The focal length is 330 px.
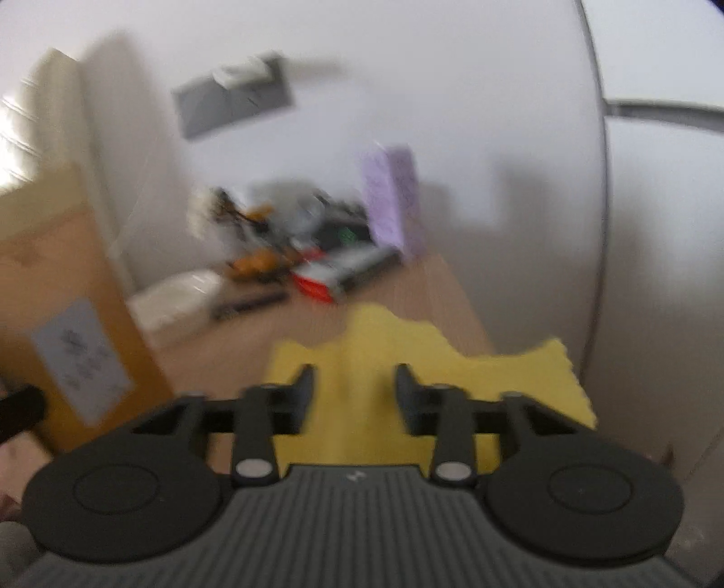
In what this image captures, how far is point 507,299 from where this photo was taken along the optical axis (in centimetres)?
50.1

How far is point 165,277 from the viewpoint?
0.518m

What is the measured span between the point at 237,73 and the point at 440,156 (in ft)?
0.916

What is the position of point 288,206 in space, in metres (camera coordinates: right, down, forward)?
(-0.092, -0.119, 0.458)

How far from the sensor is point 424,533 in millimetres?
41

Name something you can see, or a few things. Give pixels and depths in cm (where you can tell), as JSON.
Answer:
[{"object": "wooden table", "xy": [254, 334], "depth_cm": 27.2}, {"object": "yellow cloth", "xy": [407, 353]}, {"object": "purple box", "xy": [388, 194], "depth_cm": 30.8}]

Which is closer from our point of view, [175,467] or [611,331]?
[175,467]

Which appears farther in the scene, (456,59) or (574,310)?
(574,310)

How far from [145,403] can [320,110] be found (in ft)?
1.274

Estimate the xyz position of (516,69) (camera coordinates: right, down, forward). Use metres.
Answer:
(0.217, -0.298, 0.345)

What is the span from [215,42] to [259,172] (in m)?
0.214

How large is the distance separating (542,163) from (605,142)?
0.403ft

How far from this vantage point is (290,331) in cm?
26.6

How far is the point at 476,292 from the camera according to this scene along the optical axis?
50.1cm

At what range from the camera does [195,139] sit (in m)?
0.417

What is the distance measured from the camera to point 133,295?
0.512m

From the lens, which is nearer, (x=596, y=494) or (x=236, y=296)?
(x=596, y=494)

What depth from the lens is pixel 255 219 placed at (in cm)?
40.9
